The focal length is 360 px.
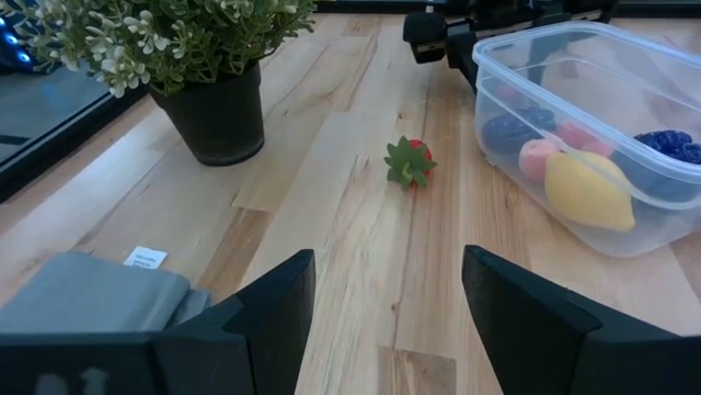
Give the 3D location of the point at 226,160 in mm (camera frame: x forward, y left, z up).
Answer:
(304, 110, 35)

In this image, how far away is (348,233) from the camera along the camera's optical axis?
0.246m

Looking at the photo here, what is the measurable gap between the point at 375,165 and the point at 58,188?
268mm

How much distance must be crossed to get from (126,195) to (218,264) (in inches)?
4.69

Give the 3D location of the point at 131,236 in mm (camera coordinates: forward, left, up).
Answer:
(252, 159, -25)

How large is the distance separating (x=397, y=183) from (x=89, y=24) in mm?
211

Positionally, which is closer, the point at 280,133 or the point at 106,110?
the point at 280,133

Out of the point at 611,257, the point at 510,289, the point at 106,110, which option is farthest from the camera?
the point at 106,110

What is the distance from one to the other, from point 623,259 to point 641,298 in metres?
0.028

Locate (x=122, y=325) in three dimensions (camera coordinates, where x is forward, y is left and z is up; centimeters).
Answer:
(17.8, 11.8, -6.3)

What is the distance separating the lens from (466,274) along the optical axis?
10.4cm

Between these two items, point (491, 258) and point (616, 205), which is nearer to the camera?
point (491, 258)

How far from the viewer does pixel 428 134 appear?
0.328 meters

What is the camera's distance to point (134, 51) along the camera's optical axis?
178 millimetres

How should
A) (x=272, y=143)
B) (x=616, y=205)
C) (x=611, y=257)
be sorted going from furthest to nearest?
(x=272, y=143), (x=611, y=257), (x=616, y=205)

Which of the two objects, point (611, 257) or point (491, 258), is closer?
point (491, 258)

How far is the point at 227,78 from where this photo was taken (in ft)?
0.804

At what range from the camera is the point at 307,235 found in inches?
9.68

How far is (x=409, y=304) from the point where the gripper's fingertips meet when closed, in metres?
0.105

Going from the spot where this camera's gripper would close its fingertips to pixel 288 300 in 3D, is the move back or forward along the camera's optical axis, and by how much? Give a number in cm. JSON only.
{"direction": "back", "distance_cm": 3.2}

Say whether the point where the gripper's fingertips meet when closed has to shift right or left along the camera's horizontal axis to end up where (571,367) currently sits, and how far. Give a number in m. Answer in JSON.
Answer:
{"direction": "right", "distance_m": 0.027}

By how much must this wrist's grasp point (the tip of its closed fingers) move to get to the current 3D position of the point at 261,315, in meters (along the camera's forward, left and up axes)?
(-0.045, 0.027, -0.002)

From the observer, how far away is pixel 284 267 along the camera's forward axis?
3.57 inches

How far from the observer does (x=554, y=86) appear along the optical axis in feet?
0.986

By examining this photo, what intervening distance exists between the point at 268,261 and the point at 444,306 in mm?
112

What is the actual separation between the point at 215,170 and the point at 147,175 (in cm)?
5.9

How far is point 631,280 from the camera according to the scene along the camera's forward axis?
208 millimetres
